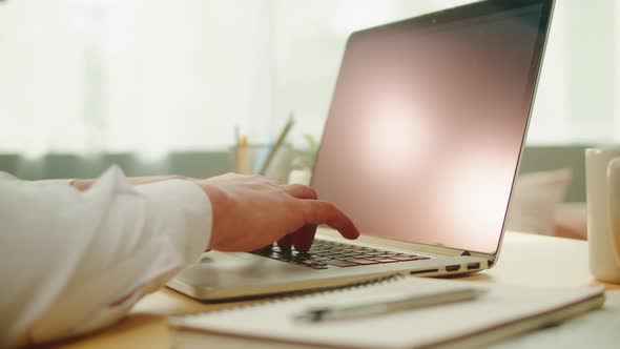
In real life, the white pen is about five inches long.
